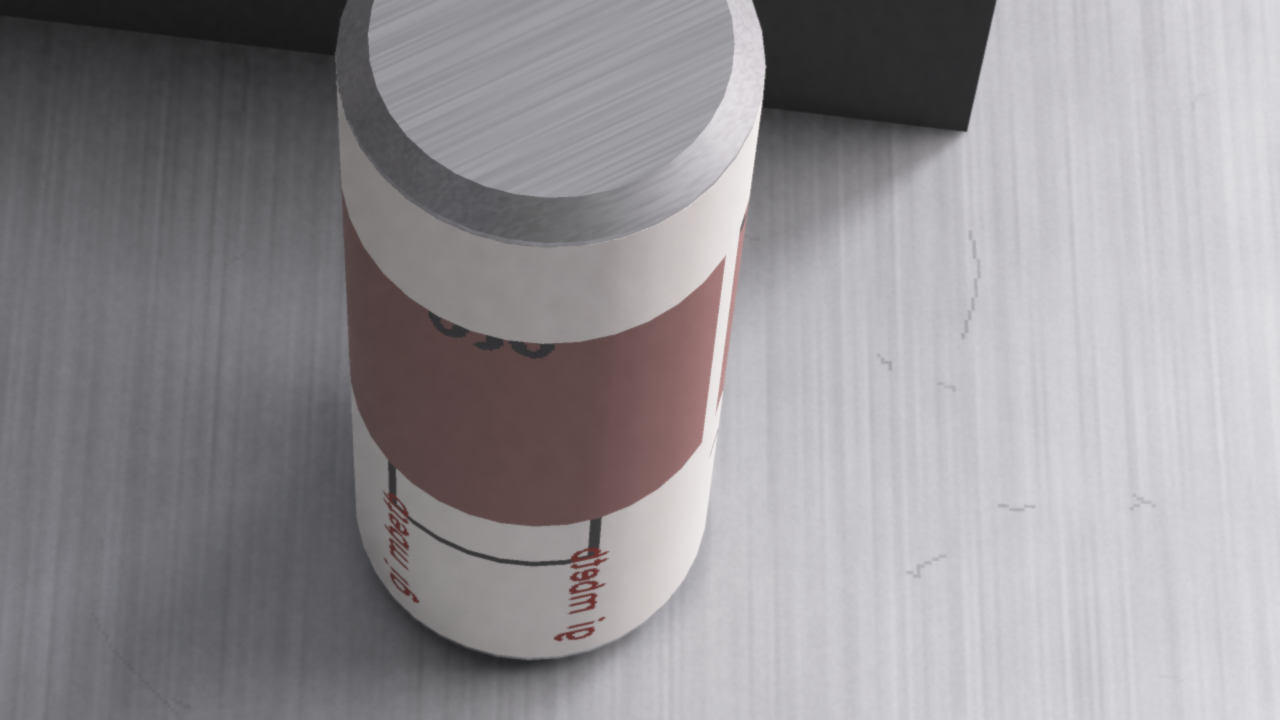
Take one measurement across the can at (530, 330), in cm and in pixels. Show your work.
Real span ≈ 5.1 cm
Edges: (348, 330), (730, 330)
Apparent span = 730 - 348 = 382 px
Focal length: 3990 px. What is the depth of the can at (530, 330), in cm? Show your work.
Depth = focal length * real span / apparent span = 3990 * 5.1 / 382 = 53.3 cm
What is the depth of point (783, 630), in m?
0.60
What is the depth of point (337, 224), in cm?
63.0
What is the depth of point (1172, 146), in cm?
64.3
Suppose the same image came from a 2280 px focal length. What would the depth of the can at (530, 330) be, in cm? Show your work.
Depth = focal length * real span / apparent span = 2280 * 5.1 / 382 = 30.4 cm
